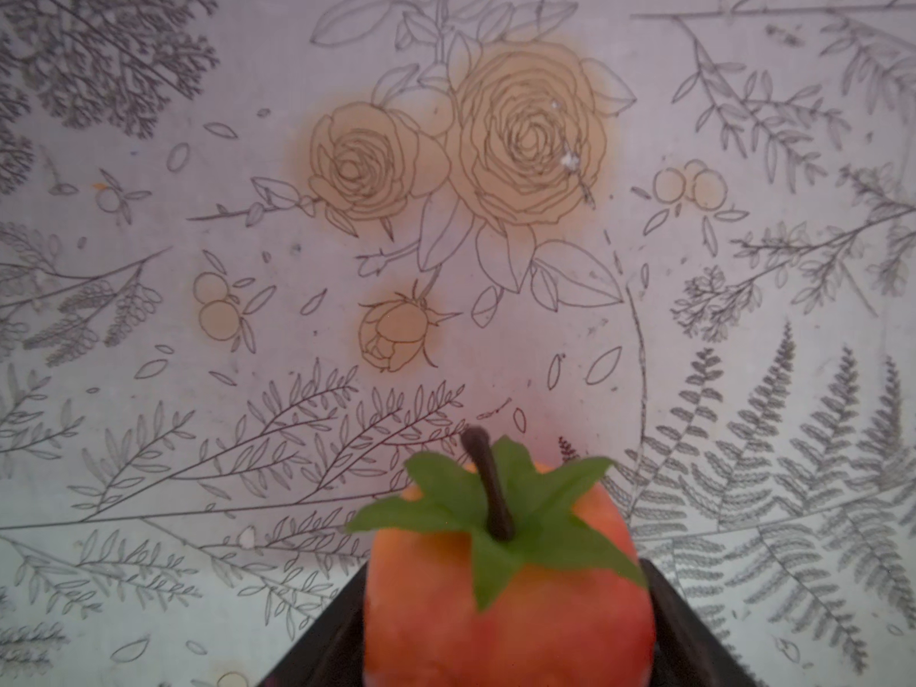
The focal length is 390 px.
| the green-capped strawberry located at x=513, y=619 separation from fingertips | 1.4 inches. |
